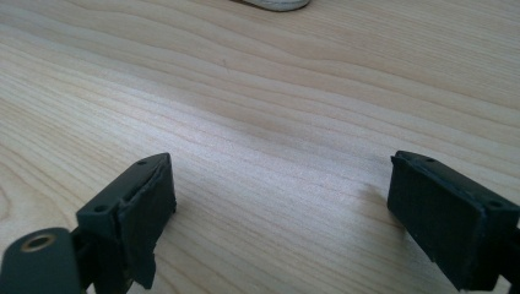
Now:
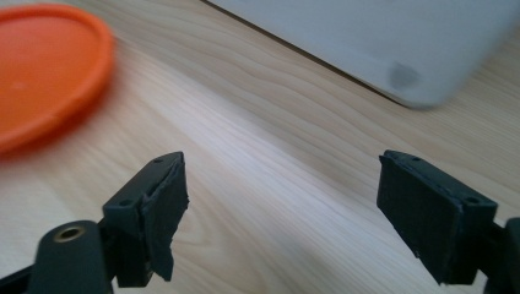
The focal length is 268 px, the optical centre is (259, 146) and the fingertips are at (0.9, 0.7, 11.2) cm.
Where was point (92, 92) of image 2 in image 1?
out of view
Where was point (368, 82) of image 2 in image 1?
out of view
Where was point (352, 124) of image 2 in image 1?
[211, 40]
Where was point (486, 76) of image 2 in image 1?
out of view
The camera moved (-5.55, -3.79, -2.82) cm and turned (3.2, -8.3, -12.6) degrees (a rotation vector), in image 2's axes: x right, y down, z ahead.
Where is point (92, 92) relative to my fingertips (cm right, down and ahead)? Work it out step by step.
Same point in image 1: out of view, so can't triangulate
Estimated depth ≈ 17.8 cm
Right of the camera ≈ -11.2 cm
Down from the camera ≈ -3.7 cm
From the fingertips = (right, down, depth) − fingertips = (-11.2, -3.7, 17.8) − (0.9, 0.7, 11.2) = (-12.1, -4.4, 6.6) cm
Between the fingers? no
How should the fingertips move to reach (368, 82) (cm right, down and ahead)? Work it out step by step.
Same point in image 1: out of view, so can't triangulate
Estimated depth ≈ 19.0 cm
Right of the camera = (x − centre x) × depth ÷ focal length = (368 − 259) × 19.0 ÷ 268 = 7.7 cm
Down from the camera = (y − centre y) × depth ÷ focal length = (82 − 146) × 19.0 ÷ 268 = -4.5 cm
From the fingertips = (right, down, depth) − fingertips = (7.7, -4.5, 19.0) − (0.9, 0.7, 11.2) = (6.8, -5.2, 7.8) cm
Between the fingers? no
